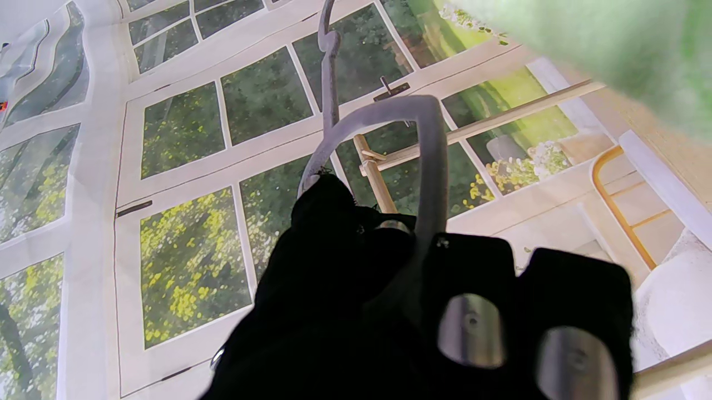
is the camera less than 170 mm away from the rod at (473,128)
no
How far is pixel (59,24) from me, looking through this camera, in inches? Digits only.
33.2
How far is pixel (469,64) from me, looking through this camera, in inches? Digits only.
22.9
